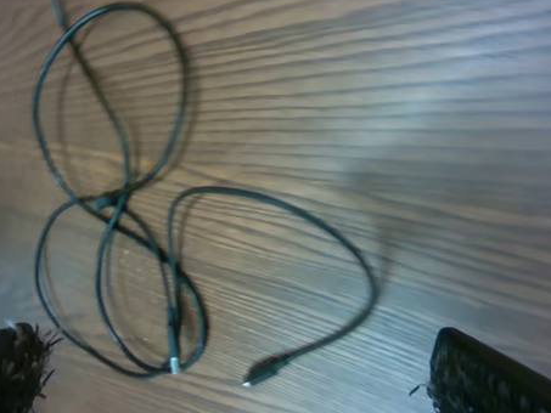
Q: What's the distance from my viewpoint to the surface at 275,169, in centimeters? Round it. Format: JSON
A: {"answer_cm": 26}
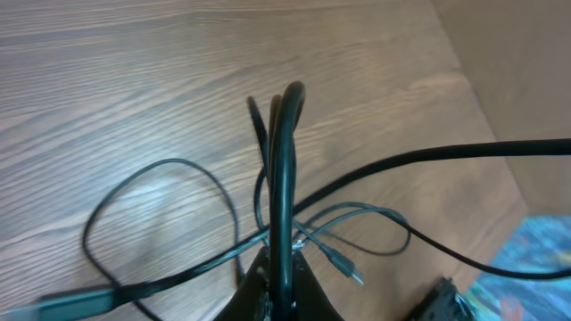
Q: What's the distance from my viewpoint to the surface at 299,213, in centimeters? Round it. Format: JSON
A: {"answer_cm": 44}
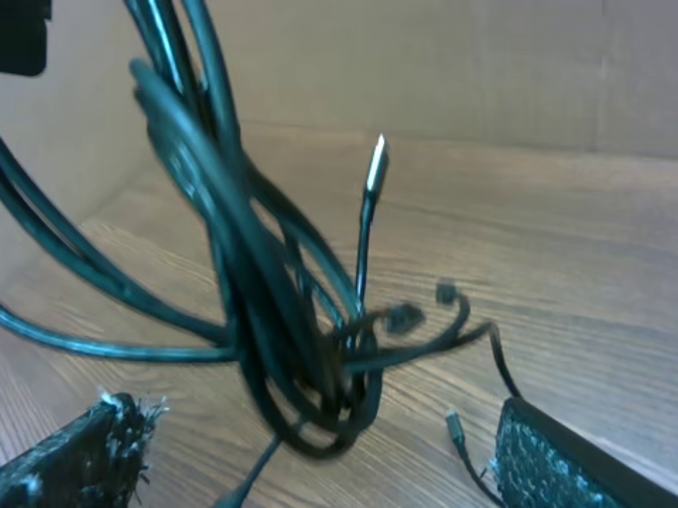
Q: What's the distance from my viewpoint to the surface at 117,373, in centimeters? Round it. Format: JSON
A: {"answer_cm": 60}
